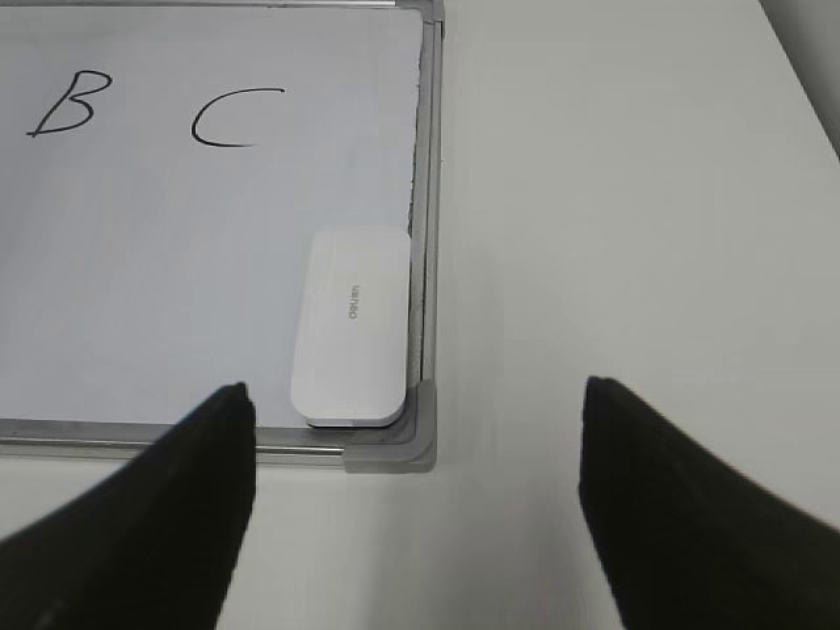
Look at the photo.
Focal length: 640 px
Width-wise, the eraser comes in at 6 centimeters.
